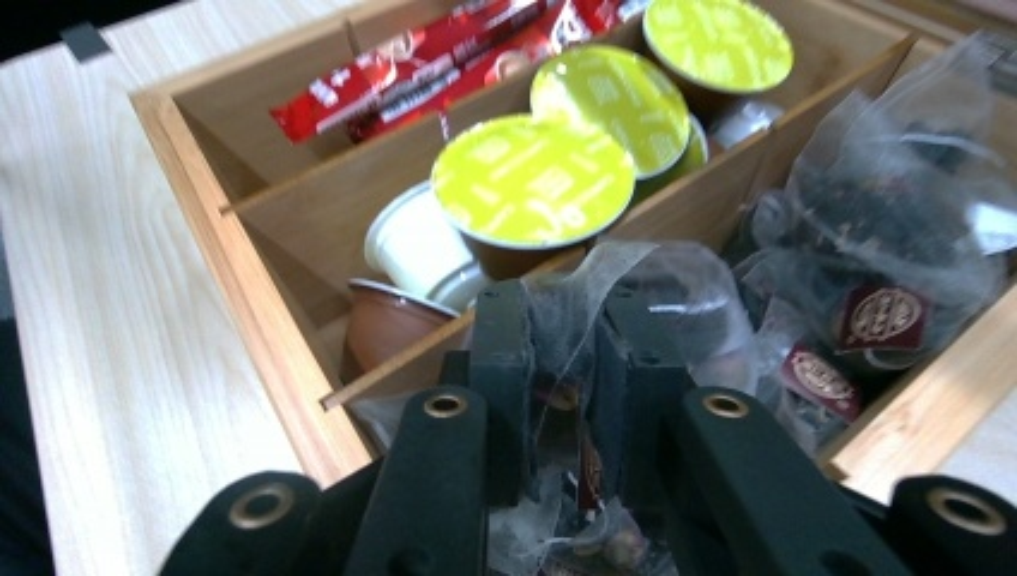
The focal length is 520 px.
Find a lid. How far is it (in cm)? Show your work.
Pixel: (531, 176)
Edges: (432, 182), (632, 182)
Span in pixels = 632 - 432 = 200 px
Real span ≈ 5.1 cm
Depth = focal length × real span / span in pixels = 520 × 5.1 / 200 = 13.3 cm
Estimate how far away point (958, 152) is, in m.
0.147
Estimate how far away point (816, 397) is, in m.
0.134
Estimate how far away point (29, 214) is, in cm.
25.6
